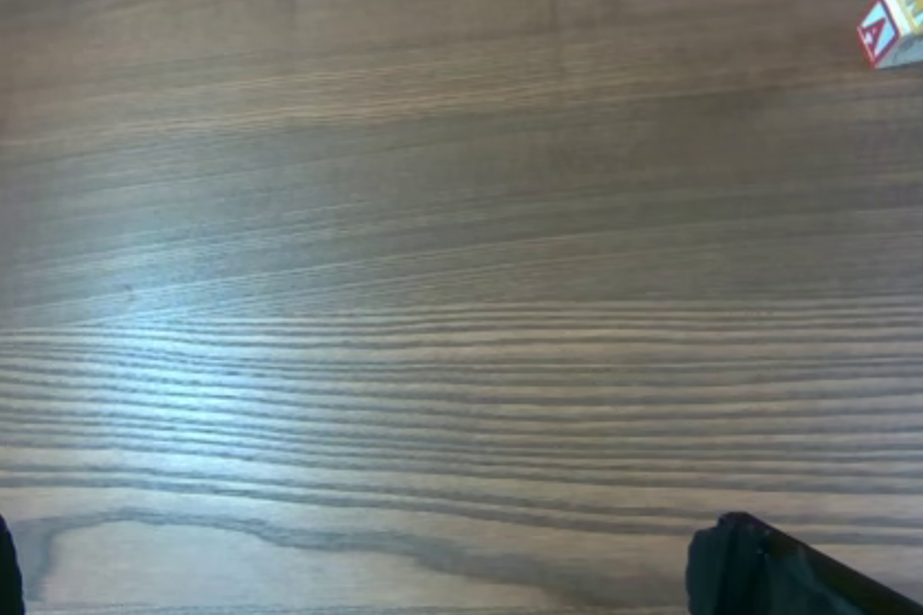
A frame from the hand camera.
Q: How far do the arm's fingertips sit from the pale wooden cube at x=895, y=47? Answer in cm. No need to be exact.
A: ~42 centimetres.
